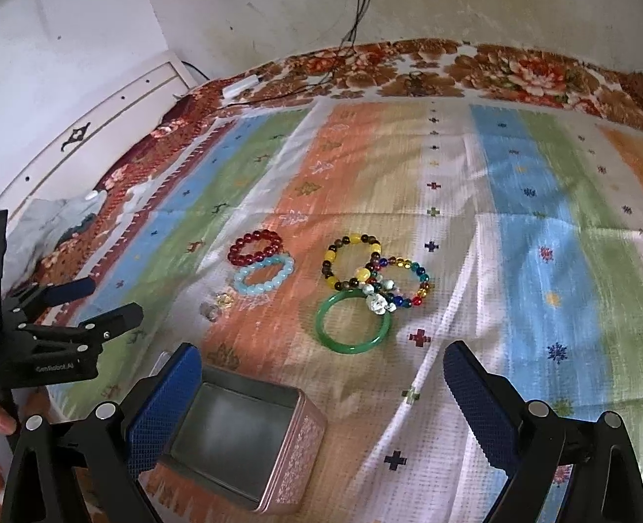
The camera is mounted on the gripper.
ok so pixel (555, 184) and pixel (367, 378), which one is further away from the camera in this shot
pixel (555, 184)
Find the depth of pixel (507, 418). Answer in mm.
61
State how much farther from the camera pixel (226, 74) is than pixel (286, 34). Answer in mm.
202
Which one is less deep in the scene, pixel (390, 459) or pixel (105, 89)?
pixel (390, 459)
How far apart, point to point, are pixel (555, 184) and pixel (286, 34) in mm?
1025
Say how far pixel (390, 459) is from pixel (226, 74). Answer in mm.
1397
